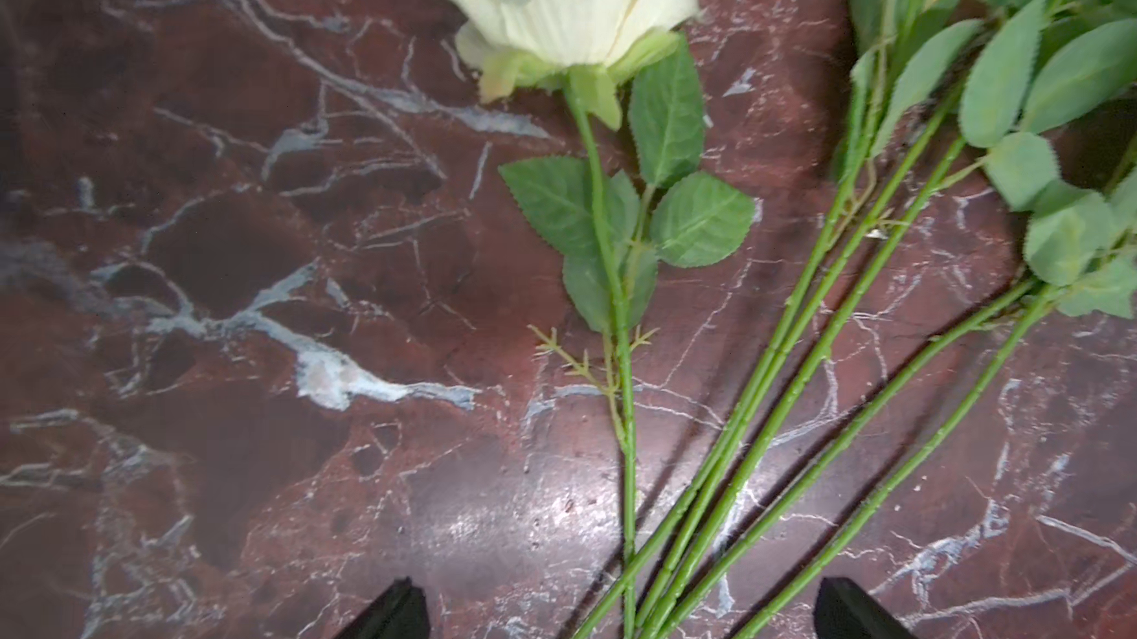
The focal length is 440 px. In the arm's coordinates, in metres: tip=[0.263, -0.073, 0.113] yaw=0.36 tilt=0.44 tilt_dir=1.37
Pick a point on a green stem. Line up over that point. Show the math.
Green stem: at (1046, 296)
Spot straight below the gripper: (565, 447)
Error right in the image ~ 0.247 m
Error up in the image ~ 0.063 m
Image right, in the arm's axes = (cos(yaw), sin(yaw)) = (cos(0.36), sin(0.36)) = (0.936, 0.352)
Image up, in the arm's axes = (-sin(yaw), cos(yaw)) = (-0.352, 0.936)
Move = error right * image right + error up * image up = 0.247 * (0.936, 0.352) + 0.063 * (-0.352, 0.936) = (0.209, 0.146) m
New position = tip + move = (0.263, -0.073) + (0.209, 0.146) = (0.472, 0.073) m
Distance to move = sqrt(0.209**2 + 0.146**2) = 0.255 m
Lined up to begin with (within 0.02 m)? 0.255 >= 0.02, so no
